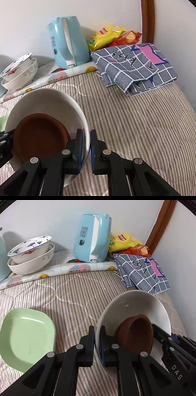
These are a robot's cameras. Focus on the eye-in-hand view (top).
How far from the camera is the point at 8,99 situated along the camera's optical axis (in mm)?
321

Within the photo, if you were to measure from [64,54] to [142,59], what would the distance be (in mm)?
255

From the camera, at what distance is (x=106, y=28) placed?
37.5 cm

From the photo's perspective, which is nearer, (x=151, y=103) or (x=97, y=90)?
(x=151, y=103)

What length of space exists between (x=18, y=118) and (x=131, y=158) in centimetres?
21.7

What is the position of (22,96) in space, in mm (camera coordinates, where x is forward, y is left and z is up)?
(326, 297, 14)

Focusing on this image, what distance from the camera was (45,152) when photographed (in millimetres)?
99

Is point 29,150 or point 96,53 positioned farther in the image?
point 96,53

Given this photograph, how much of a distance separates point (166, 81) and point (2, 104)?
0.661 m

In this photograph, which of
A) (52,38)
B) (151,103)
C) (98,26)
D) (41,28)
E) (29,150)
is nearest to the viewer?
(29,150)

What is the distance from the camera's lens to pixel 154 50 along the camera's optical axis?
12.65 inches

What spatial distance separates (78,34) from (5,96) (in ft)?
1.308

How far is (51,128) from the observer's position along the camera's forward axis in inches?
4.29

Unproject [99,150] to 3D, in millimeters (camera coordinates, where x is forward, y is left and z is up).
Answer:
(80, -2, -45)

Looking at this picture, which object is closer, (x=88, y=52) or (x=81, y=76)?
(x=81, y=76)

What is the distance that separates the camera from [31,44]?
0.367m

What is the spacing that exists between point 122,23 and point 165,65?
0.317 metres

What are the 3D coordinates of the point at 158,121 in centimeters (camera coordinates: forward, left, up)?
(22.1, -15.4, -5.4)

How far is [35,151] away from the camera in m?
0.094

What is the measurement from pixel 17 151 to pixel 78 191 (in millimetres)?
146

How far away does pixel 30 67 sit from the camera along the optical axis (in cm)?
31.6

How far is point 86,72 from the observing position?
347 millimetres

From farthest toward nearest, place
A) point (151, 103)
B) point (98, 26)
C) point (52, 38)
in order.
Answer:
point (98, 26)
point (52, 38)
point (151, 103)
